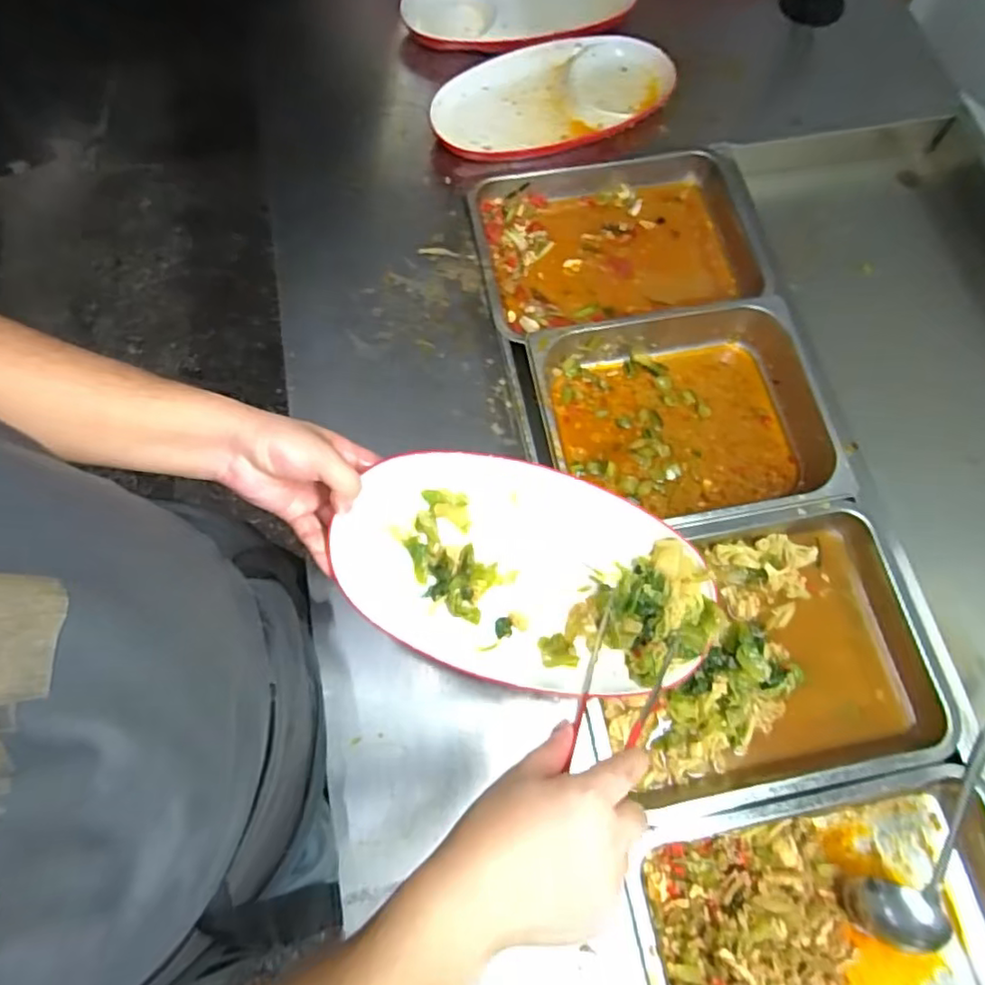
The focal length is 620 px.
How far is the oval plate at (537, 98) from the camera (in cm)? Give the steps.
Opposite edges: (432, 131), (673, 64)
True span ≈ 33.7 cm
Span in pixels = √((673 − 432)² + (131 − 64)²) = 250 px
Distance = focal length × true span ÷ span in pixels = 620 × 33.7 ÷ 250 = 83.6 cm
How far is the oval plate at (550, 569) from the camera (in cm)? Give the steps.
Opposite edges: (327, 542), (695, 554)
True span ≈ 31.2 cm
Span in pixels = √((695 − 327)² + (554 − 542)²) = 368 px
Distance = focal length × true span ÷ span in pixels = 620 × 31.2 ÷ 368 = 52.6 cm
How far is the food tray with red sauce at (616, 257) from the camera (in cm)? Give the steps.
Opposite edges: (481, 264), (740, 214)
True span ≈ 33.9 cm
Span in pixels = √((740 − 481)² + (264 − 214)²) = 264 px
Distance = focal length × true span ÷ span in pixels = 620 × 33.9 ÷ 264 = 79.6 cm
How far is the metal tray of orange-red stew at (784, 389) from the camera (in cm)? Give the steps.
Opposite edges: (539, 403), (824, 403)
True span ≈ 33.0 cm
Span in pixels = 824 − 539 = 285 px
Distance = focal length × true span ÷ span in pixels = 620 × 33.0 ÷ 285 = 71.8 cm
